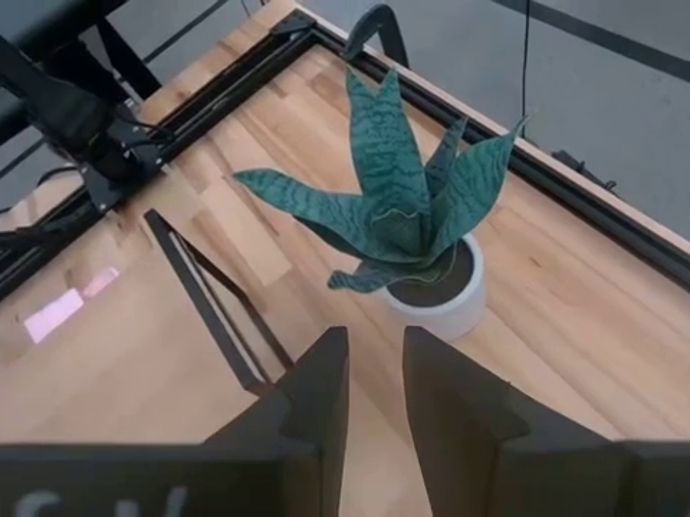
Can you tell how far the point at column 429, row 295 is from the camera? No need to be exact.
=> ~0.41 m
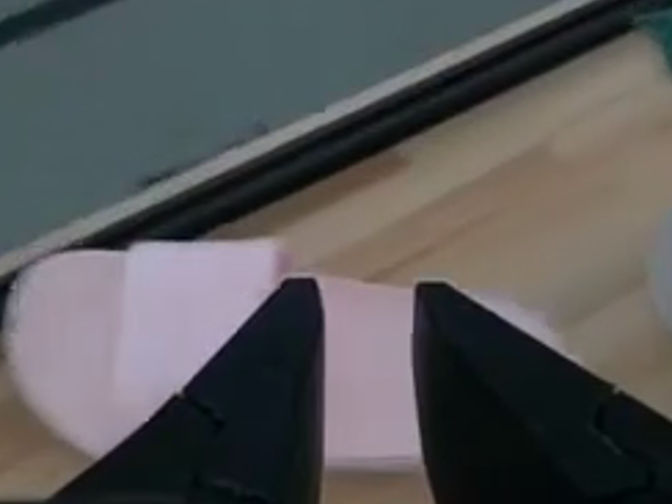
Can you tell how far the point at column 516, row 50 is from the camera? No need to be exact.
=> ~0.52 m
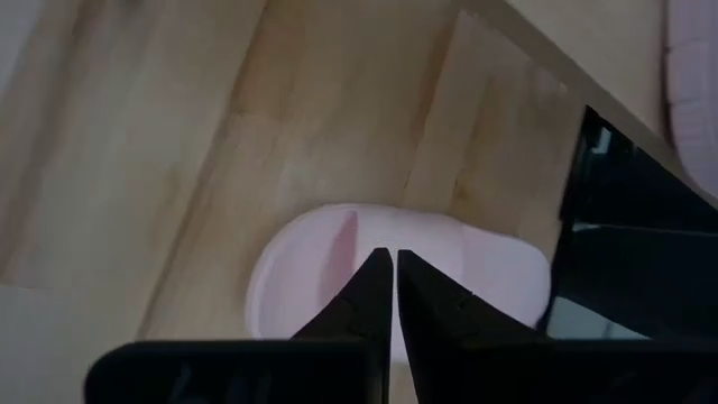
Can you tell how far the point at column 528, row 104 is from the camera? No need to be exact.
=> ~0.34 m
